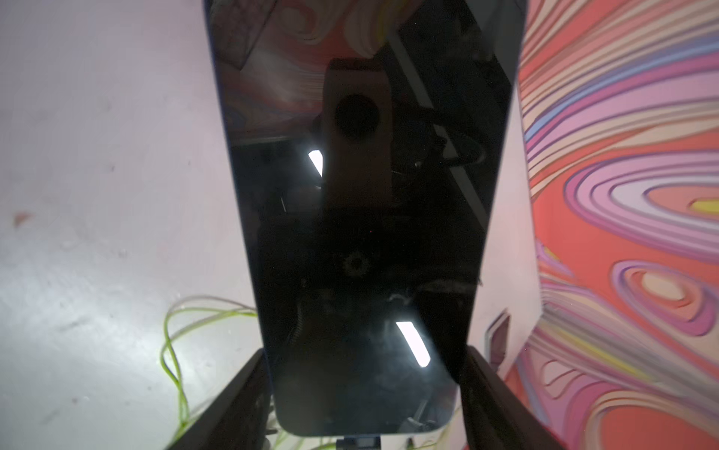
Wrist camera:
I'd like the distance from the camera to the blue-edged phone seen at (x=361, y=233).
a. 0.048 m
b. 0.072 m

b

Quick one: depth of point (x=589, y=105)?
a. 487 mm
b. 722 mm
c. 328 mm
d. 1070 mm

c

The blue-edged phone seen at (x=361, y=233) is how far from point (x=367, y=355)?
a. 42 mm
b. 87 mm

a

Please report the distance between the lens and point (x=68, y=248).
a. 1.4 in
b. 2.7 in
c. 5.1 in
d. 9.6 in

c

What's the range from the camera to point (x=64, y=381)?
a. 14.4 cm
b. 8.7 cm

a

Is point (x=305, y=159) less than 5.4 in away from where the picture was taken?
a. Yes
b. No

a

